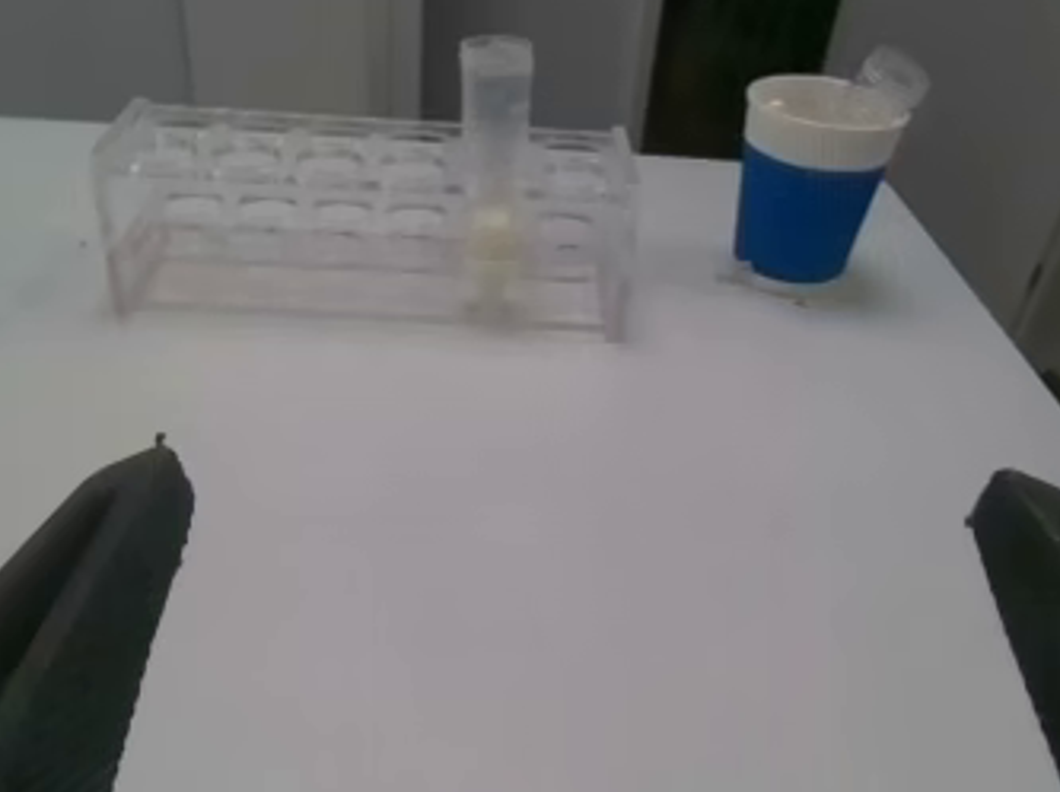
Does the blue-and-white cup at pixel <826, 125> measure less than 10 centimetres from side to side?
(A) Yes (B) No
A
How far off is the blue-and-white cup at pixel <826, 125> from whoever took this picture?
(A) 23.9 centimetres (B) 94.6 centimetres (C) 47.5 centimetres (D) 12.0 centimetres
C
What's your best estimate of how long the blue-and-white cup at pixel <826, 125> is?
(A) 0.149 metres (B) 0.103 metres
B
